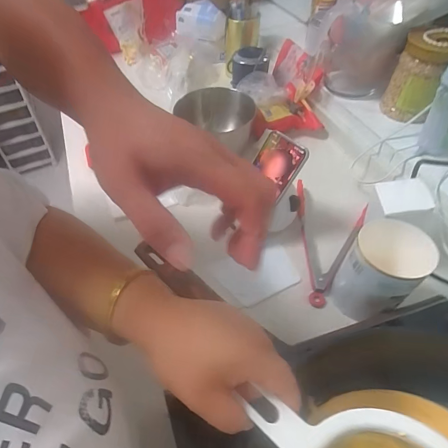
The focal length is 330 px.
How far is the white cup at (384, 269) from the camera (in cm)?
44.8
